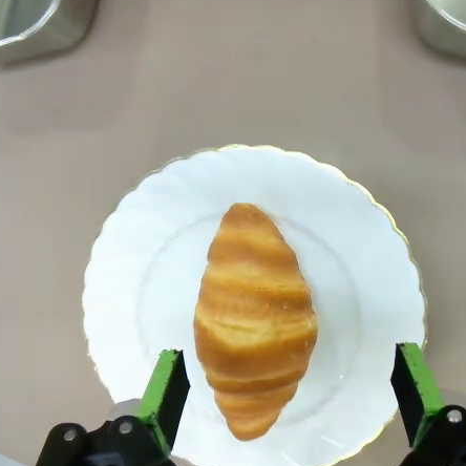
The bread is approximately 6.5 centimetres in width.
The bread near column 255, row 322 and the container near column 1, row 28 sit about 33.2 centimetres from each other.
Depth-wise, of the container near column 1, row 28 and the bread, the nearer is the bread.
